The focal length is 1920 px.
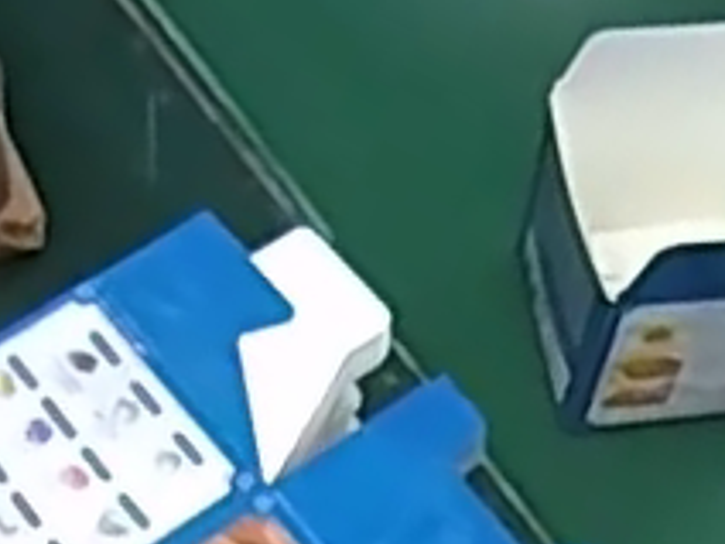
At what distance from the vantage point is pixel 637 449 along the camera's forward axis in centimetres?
66.5

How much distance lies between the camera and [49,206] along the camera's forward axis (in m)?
0.681

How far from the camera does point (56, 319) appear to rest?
0.503 meters

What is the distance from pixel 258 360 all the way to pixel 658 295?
0.143 meters

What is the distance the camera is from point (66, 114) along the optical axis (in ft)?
2.287

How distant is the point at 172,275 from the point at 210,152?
0.198 meters

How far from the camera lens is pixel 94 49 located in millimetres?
714

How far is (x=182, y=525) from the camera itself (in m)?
0.471

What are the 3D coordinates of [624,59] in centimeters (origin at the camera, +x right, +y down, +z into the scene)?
(8.3, -6.8, 60.9)

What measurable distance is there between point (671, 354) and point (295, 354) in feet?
0.553

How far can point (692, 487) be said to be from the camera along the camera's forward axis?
2.164 feet

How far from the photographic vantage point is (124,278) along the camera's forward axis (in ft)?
1.685

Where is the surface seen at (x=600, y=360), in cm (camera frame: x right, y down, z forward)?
(7.7, 2.9, 62.1)

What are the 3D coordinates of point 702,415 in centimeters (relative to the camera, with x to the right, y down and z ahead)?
(11.8, 5.0, 65.8)

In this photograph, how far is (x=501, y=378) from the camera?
0.671 m
